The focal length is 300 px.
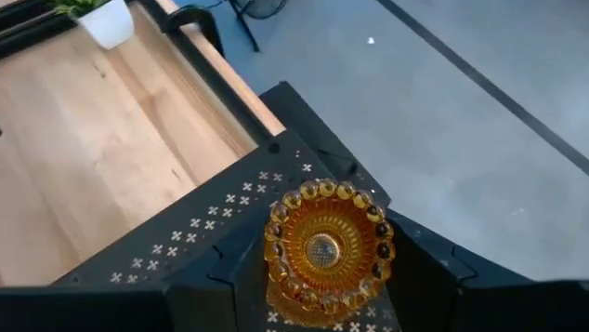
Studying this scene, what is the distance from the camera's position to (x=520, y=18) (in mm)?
1758

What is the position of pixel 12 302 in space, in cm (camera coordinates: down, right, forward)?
(1.5, -3.2, 3.4)

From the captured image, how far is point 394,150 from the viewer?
1.425 metres

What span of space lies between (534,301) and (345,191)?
56 mm

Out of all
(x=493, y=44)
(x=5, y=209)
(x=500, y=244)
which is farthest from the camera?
(x=493, y=44)

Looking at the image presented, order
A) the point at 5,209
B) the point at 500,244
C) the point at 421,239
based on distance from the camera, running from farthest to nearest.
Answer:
the point at 500,244 > the point at 5,209 > the point at 421,239

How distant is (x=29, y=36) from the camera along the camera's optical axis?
457 mm

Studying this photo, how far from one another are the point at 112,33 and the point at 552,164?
1.780 m

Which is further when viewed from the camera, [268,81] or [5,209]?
[268,81]

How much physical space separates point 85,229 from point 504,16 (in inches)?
89.41

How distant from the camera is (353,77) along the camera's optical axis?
1.586 metres

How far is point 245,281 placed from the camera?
68 millimetres

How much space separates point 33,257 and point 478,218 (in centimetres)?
146.4

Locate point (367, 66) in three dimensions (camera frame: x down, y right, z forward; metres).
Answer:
(-0.535, 0.393, 1.614)

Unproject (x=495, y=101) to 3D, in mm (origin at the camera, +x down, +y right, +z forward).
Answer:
(-332, 1041, 1530)

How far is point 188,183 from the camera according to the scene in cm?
38.5

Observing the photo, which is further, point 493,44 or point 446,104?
point 493,44

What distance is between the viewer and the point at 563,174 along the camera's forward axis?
1.376 meters

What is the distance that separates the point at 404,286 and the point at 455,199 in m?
1.434

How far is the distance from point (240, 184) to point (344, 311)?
6.57 inches

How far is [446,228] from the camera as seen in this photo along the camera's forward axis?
4.202ft

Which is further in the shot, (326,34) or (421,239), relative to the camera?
(326,34)

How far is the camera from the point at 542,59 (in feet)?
5.363
